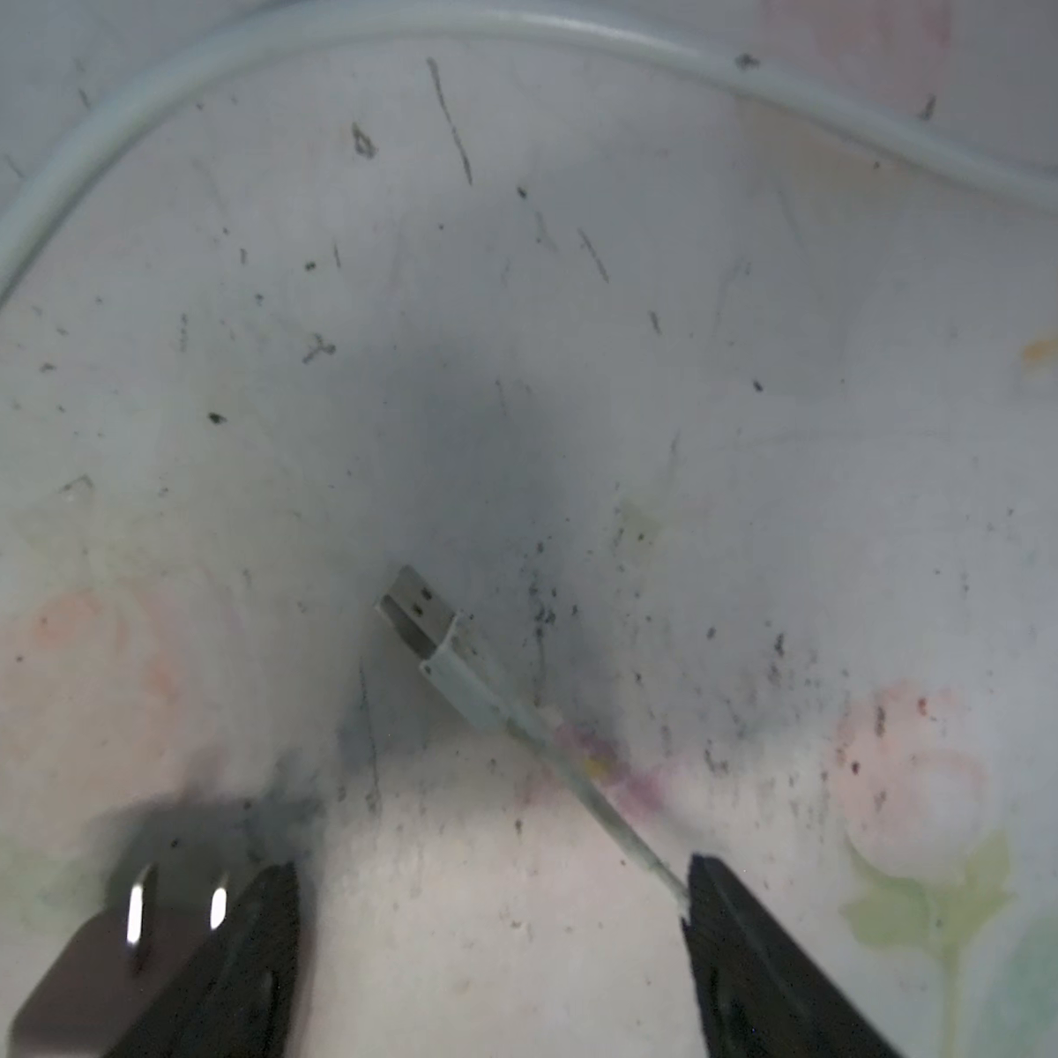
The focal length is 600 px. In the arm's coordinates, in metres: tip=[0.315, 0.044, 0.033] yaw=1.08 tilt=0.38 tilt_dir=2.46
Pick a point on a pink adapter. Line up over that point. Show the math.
Pink adapter: at (110, 971)
Where the gripper would land: (474, 816)
Gap right in the picture ≈ -0.062 m
Gap up in the picture ≈ -0.016 m
Picture right, in the arm's axes = (cos(yaw), sin(yaw)) = (cos(1.08), sin(1.08)) = (0.471, 0.882)
Picture up, in the arm's axes = (-sin(yaw), cos(yaw)) = (-0.882, 0.471)
Move = gap right × picture right + gap up × picture up = -0.062 × (0.471, 0.882) + (-0.016) × (-0.882, 0.471) = (-0.015, -0.062) m
Target = tip + move = (0.315, 0.044) + (-0.015, -0.062) = (0.300, -0.018) m
Distance to move = √((-0.015)² + (-0.062)²) = 0.064 m
Already lined up (within 0.02 m)? 0.064 ≥ 0.02, so no
